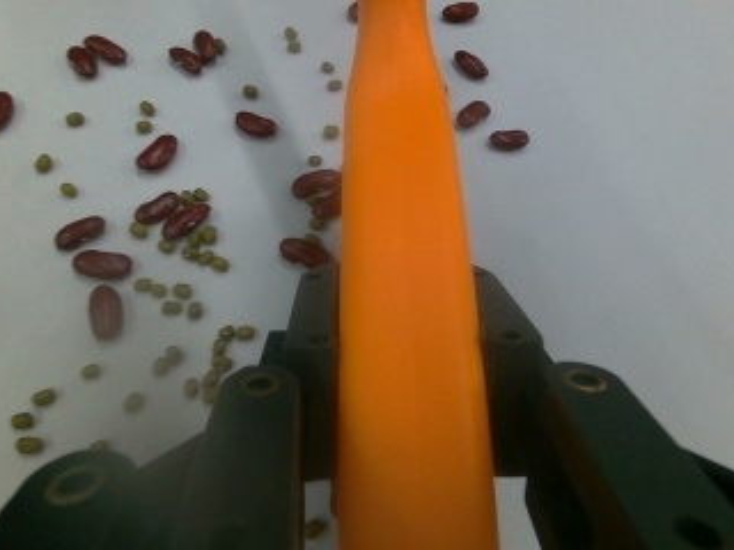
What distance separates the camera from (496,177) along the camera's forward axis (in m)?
0.18

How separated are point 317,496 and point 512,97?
16.9 centimetres

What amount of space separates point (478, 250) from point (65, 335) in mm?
127

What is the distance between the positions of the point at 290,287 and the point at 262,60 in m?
0.10

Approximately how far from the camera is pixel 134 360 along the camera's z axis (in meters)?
0.13

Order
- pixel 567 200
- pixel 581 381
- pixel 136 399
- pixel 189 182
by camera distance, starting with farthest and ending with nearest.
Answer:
pixel 567 200 > pixel 189 182 > pixel 136 399 > pixel 581 381

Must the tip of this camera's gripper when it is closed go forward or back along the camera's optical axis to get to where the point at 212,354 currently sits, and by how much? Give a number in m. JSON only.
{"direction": "forward", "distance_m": 0.024}

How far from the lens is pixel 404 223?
0.277 ft

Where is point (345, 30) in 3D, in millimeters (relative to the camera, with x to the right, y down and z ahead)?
(-9, -102, 207)

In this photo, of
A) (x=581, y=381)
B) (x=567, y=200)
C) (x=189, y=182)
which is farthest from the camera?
(x=567, y=200)

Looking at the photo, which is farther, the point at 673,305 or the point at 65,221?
the point at 673,305

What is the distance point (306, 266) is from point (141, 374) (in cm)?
5.6

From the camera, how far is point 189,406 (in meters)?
0.13

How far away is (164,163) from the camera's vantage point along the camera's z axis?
16.0 cm

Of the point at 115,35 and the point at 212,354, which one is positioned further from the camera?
the point at 115,35

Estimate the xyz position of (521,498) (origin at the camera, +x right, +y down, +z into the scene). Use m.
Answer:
(0.038, 0.056, 0.125)

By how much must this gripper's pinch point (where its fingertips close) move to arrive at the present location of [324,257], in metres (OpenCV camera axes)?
(-0.018, -0.012, 0.042)

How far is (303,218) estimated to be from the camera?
162mm

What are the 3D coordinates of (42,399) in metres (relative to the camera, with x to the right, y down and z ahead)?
(-0.082, 0.032, 0.123)

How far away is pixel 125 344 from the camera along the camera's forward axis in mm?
134

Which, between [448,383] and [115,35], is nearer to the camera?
[448,383]

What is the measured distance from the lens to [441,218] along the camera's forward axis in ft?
0.28

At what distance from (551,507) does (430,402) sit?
2.1 cm

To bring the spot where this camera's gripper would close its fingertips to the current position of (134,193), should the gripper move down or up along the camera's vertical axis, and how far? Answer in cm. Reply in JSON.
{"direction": "up", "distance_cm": 3.2}

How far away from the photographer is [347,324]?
0.267 feet

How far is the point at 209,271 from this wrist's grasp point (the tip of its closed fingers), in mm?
63
